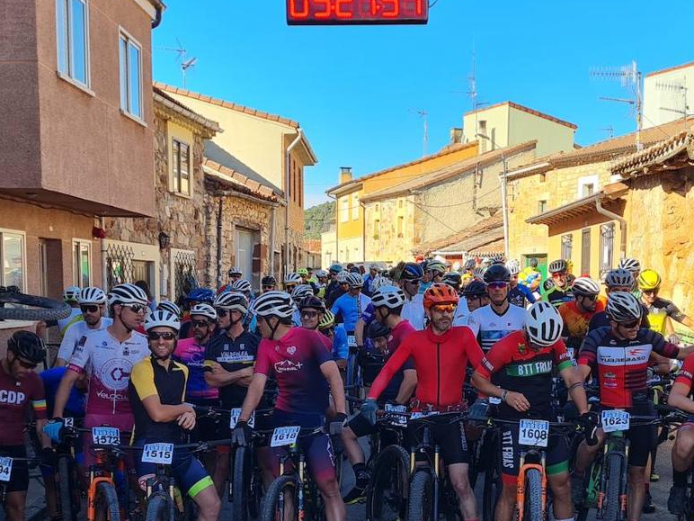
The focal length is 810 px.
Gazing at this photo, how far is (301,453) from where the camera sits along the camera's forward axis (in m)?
5.56

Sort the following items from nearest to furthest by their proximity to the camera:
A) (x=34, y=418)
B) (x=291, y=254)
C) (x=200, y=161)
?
1. (x=34, y=418)
2. (x=200, y=161)
3. (x=291, y=254)

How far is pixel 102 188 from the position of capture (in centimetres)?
1212

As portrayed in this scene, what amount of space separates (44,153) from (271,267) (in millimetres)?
20315

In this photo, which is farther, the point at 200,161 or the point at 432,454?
the point at 200,161

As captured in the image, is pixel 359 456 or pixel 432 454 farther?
pixel 359 456

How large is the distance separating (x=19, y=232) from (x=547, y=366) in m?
8.50

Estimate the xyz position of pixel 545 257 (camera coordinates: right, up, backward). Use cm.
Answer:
(856, 11, -3445)

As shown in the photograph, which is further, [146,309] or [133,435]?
[146,309]

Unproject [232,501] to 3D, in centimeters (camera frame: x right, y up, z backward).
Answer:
(-87, -184, -621)

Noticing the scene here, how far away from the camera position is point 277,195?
27.2m

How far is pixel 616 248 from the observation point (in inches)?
730

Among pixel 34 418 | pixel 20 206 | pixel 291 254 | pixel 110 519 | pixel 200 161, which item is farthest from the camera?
pixel 291 254

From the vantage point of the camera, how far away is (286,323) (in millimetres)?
5996

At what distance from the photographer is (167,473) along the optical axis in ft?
16.9

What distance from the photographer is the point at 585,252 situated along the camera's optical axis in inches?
877

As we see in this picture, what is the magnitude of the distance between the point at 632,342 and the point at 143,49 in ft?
37.2

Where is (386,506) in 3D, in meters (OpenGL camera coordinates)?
(0.30, -1.87, -6.16)

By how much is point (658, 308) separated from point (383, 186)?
156 ft

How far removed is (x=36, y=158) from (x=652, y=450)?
7.66 m

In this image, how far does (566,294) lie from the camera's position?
11422 millimetres

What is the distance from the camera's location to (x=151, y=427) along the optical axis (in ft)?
17.3

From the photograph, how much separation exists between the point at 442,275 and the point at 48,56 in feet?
21.0
